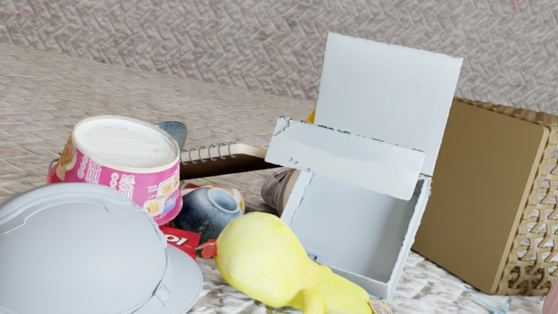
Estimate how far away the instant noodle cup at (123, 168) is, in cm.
90.0
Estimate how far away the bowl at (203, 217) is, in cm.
95.1
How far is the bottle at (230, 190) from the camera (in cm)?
104.3
